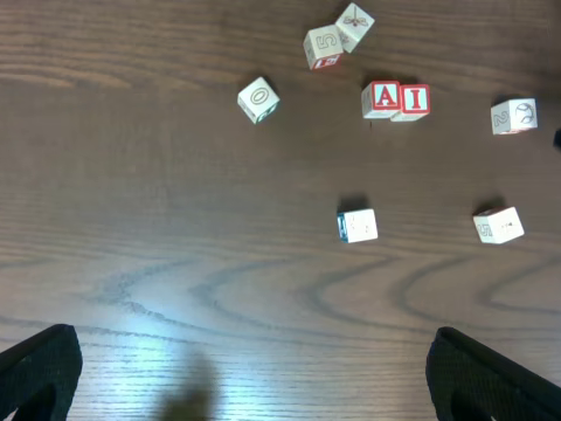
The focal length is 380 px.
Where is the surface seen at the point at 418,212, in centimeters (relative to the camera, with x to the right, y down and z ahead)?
(14.9, 0.2, 42.5)

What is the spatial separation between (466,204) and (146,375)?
0.39 metres

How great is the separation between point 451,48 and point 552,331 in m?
0.33

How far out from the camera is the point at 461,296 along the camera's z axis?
1.407ft

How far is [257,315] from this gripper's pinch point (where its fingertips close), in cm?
31.4

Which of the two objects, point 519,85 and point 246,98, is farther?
point 519,85

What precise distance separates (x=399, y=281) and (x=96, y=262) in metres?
0.32

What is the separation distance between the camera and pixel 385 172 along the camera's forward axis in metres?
0.42

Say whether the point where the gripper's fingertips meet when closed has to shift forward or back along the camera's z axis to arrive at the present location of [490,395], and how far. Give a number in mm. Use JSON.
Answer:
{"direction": "back", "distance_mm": 20}

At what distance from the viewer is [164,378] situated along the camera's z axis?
384 mm

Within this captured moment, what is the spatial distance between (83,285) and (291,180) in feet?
0.80

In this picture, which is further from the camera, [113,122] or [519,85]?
[519,85]

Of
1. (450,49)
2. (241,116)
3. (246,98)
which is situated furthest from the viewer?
(450,49)

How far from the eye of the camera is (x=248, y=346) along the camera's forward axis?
396 mm

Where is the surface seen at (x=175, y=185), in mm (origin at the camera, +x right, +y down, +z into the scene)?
(-110, -26, 391)

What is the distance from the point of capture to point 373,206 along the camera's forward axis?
41.8 centimetres

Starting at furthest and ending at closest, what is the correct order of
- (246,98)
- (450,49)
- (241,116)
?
(450,49)
(241,116)
(246,98)

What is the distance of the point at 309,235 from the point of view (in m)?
0.41

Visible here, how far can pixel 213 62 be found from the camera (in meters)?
0.40

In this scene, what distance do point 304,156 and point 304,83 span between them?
3.09 inches

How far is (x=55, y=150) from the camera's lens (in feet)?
1.23

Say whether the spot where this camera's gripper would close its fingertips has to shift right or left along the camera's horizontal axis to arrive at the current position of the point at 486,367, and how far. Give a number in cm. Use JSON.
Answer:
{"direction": "right", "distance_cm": 4.8}

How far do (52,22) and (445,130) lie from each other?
0.44m

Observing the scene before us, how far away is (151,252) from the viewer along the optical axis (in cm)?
38.6

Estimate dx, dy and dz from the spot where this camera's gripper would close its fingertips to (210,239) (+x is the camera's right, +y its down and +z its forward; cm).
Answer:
(-6.5, -0.4, 29.9)

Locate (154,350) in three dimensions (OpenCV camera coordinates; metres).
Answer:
(-0.131, 0.145, 0.383)

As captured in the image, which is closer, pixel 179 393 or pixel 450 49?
pixel 179 393
